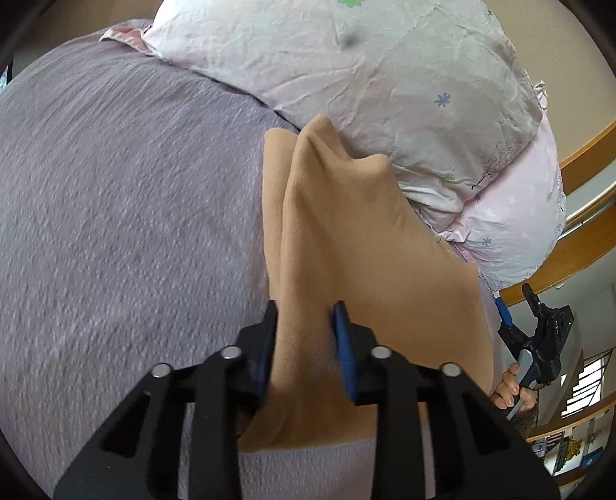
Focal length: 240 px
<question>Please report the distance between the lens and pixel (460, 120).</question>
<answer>18.7 cm</answer>
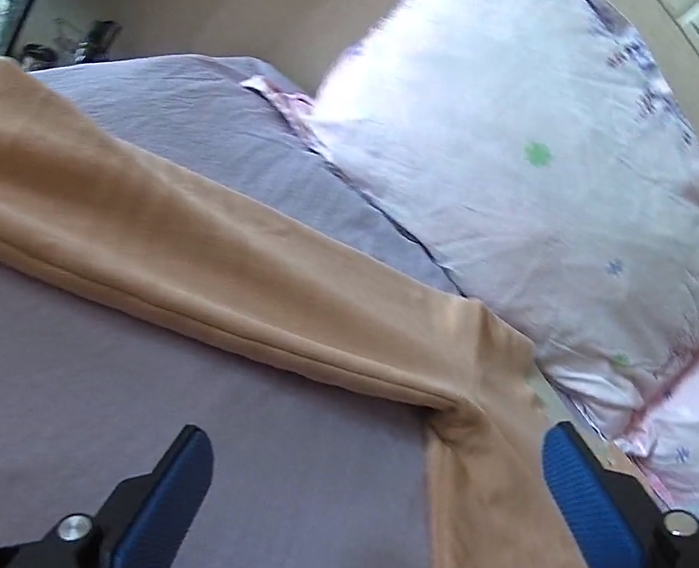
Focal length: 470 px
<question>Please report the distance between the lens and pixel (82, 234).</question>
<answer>15.9 cm</answer>
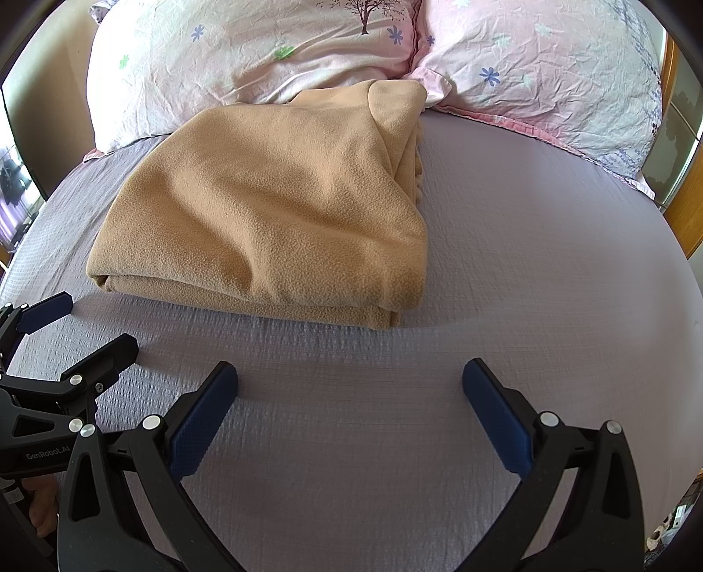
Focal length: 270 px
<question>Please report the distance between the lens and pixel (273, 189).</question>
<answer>11.7 cm</answer>
